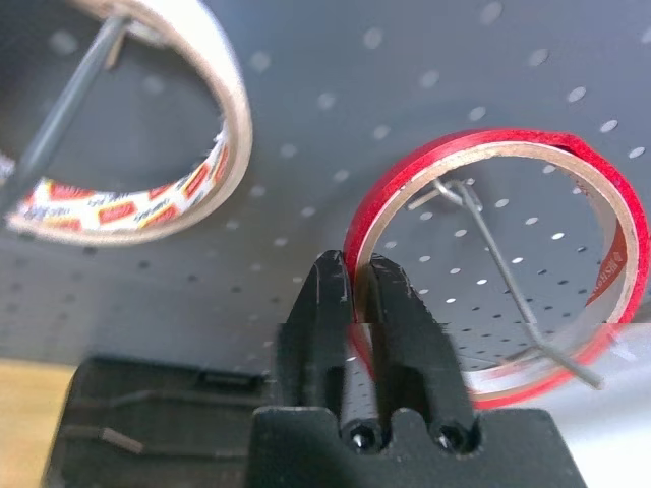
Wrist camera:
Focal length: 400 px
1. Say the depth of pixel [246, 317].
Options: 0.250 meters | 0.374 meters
0.250 meters
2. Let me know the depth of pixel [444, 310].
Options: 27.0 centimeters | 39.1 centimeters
27.0 centimeters
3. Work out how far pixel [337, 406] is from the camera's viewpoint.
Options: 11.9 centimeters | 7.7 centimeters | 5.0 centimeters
7.7 centimeters
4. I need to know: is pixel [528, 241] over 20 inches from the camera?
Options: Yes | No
No
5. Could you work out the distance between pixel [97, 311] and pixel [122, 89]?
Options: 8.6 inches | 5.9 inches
5.9 inches
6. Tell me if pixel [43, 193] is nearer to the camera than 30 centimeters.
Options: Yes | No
Yes
